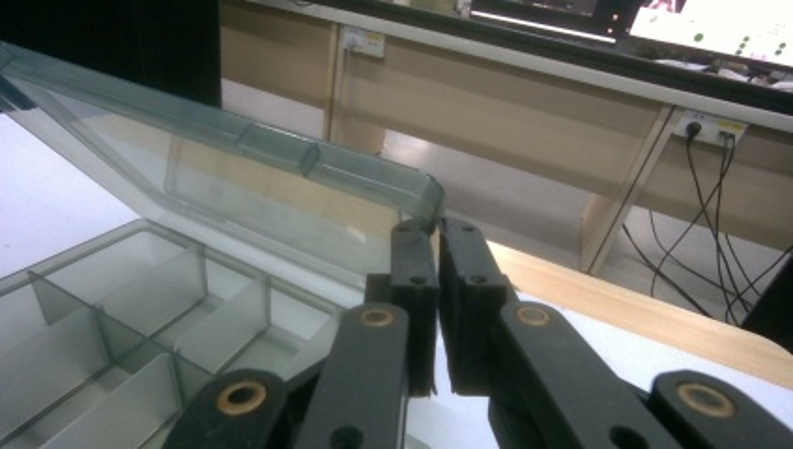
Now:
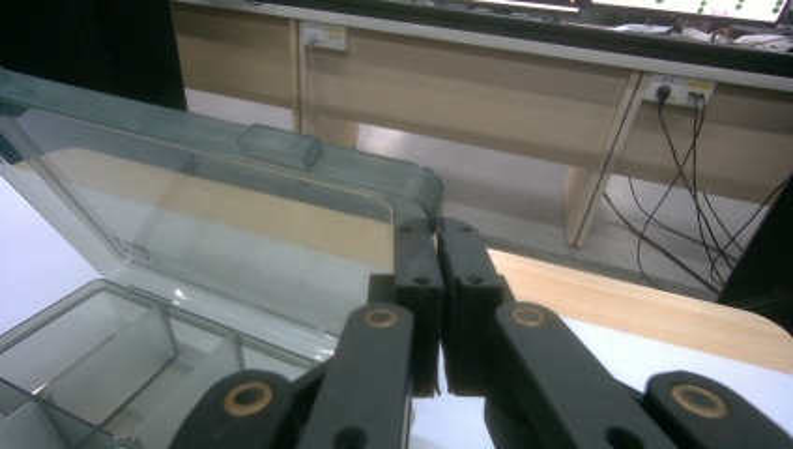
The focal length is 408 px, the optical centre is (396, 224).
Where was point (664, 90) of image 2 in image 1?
[695, 127]
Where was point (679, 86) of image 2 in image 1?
[710, 125]
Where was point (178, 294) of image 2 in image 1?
[214, 238]
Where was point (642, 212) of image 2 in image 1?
[660, 247]
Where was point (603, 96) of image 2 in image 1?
[631, 126]
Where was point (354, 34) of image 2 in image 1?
[392, 43]
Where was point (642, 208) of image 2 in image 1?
[660, 244]
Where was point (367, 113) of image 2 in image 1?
[396, 120]
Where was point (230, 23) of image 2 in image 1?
[274, 21]
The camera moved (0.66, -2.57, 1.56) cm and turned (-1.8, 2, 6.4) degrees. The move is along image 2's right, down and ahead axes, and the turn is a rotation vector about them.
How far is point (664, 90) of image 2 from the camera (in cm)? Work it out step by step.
Same point in image 1: (695, 127)
Lens distortion: small
With the camera's turn undone = (695, 127) rotated by (1.8, -2, -6.4) degrees = (663, 84)
Shift in y = 84 - 90 = -6 px, too small to triangulate
Estimated depth ~ 125.0 cm
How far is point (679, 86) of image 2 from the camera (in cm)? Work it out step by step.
Same point in image 1: (710, 125)
Lens distortion: small
With the camera's turn undone = (710, 125) rotated by (1.8, -2, -6.4) degrees = (677, 81)
Shift in y = 81 - 86 = -5 px, too small to triangulate
Estimated depth ~ 123.2 cm
